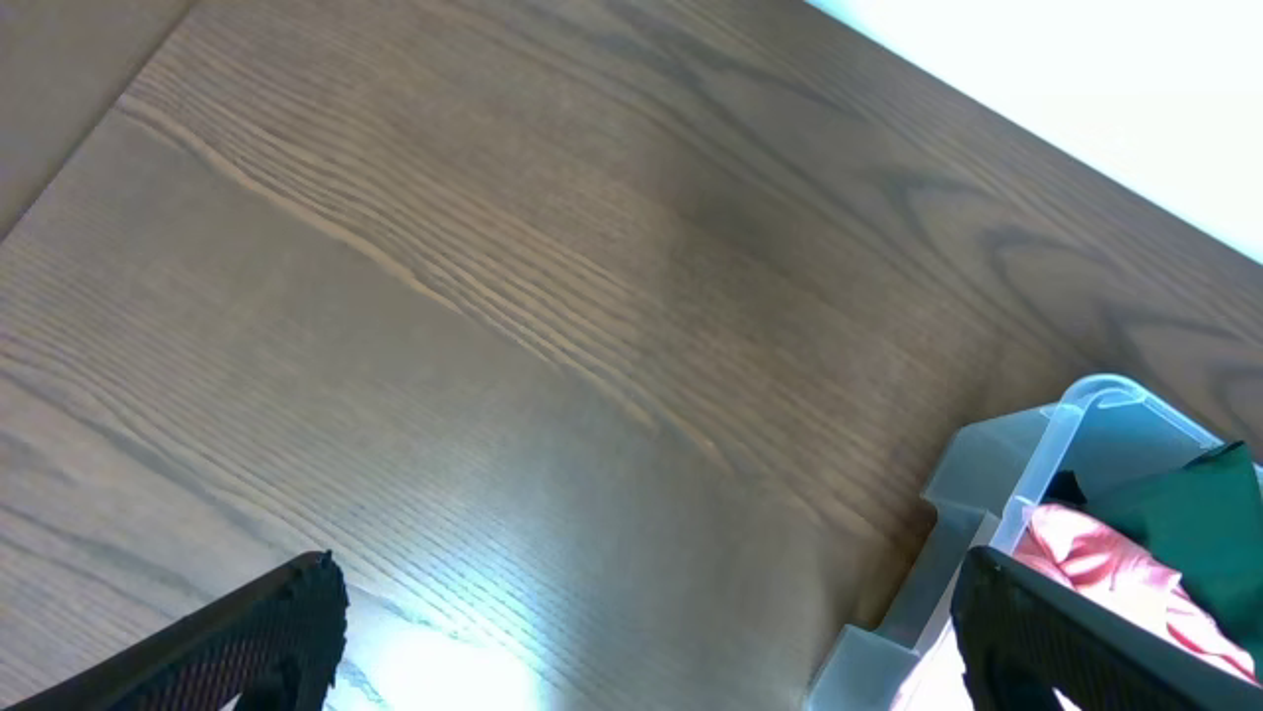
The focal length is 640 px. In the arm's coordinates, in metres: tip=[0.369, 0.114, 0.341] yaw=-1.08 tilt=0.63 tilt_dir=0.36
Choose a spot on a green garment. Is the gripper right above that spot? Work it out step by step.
Green garment: at (1187, 512)
Going straight down, the gripper lands at: (582, 491)
Offset right in the image ~ 0.309 m
Offset up in the image ~ -0.004 m
Image right, in the arm's axes = (cos(yaw), sin(yaw)) = (cos(-1.08), sin(-1.08)) = (0.471, -0.882)
Image up, in the arm's axes = (-sin(yaw), cos(yaw)) = (0.882, 0.471)
Move = offset right * image right + offset up * image up = 0.309 * (0.471, -0.882) + (-0.004) * (0.882, 0.471) = (0.142, -0.274) m
Target = tip + move = (0.369, 0.114) + (0.142, -0.274) = (0.511, -0.160) m
Length of the move = sqrt(0.142**2 + (-0.274)**2) = 0.309 m
Lined up (within 0.02 m)? 0.309 >= 0.02, so no
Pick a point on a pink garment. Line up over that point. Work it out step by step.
Pink garment: at (1072, 546)
Going straight down, the gripper lands at: (582, 491)
Offset right in the image ~ 0.259 m
Offset up in the image ~ -0.023 m
Image right, in the arm's axes = (cos(yaw), sin(yaw)) = (cos(-1.08), sin(-1.08)) = (0.471, -0.882)
Image up, in the arm's axes = (-sin(yaw), cos(yaw)) = (0.882, 0.471)
Move = offset right * image right + offset up * image up = 0.259 * (0.471, -0.882) + (-0.023) * (0.882, 0.471) = (0.102, -0.239) m
Target = tip + move = (0.369, 0.114) + (0.102, -0.239) = (0.471, -0.125) m
Length of the move = sqrt(0.102**2 + (-0.239)**2) = 0.260 m
Lined up before the move (within 0.02 m)? 0.260 >= 0.02, so no
